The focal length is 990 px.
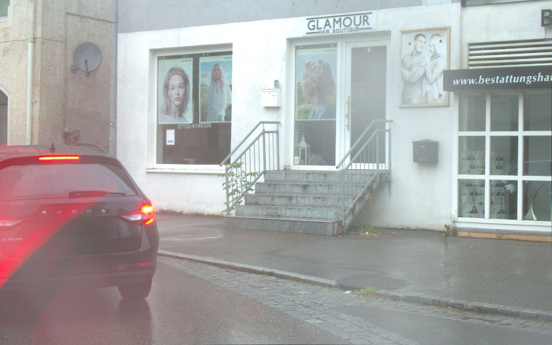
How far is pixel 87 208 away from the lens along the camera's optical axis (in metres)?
8.17

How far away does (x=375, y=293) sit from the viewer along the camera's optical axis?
9.97 metres

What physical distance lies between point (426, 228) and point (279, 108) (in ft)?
11.8

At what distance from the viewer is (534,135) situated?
14.6 meters

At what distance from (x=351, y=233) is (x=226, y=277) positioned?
182 inches

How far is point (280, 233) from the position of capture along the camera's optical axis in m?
15.5

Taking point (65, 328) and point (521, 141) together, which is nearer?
point (65, 328)

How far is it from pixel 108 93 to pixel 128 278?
51.8 ft

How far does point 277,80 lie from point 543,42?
4.89m

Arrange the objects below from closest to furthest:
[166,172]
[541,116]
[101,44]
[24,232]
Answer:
[24,232] → [541,116] → [166,172] → [101,44]

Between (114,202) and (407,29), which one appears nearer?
(114,202)

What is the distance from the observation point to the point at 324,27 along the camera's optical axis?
56.8 ft

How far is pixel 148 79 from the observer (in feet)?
64.8

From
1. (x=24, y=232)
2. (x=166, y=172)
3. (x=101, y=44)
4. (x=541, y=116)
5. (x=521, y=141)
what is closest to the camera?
(x=24, y=232)

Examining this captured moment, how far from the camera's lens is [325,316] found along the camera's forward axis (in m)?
8.82

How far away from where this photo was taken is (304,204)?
1612 cm

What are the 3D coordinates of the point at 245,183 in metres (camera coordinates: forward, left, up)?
(18.27, 0.53, -0.26)

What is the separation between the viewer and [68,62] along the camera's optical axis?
22.3 meters

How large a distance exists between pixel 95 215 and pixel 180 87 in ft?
37.9

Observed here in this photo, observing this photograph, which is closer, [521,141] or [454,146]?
[454,146]

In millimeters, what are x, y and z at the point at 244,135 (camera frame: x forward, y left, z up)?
(18286, 545, 621)

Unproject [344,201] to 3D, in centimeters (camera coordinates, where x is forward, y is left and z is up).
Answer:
(1542, -110, -50)

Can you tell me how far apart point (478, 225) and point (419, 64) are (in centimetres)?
285
